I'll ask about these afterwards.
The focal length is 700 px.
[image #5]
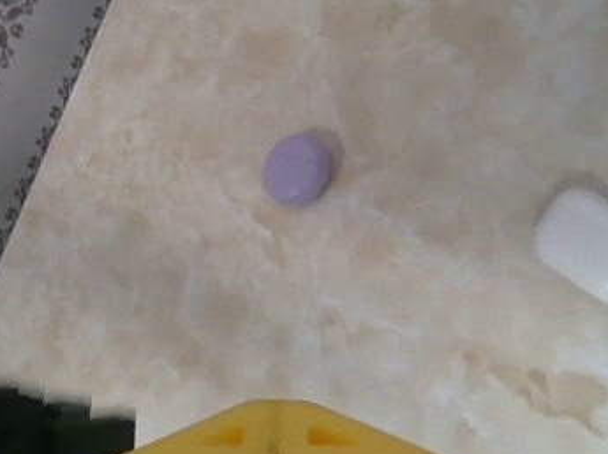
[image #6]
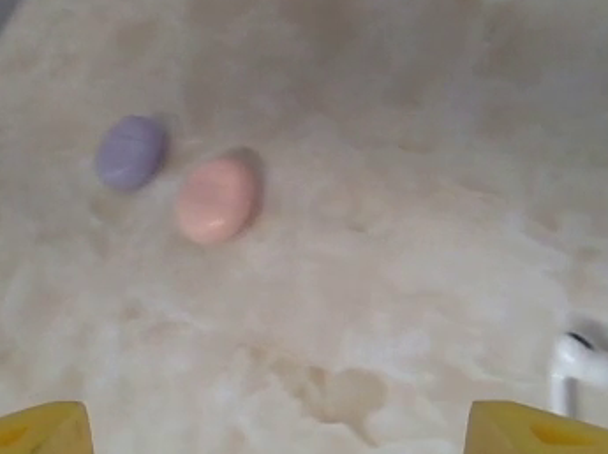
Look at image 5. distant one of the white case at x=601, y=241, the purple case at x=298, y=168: The purple case.
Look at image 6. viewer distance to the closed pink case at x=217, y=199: 14.1 in.
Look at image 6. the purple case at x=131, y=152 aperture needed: 2.1 in.
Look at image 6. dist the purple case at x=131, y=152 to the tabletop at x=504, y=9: 8.9 in.
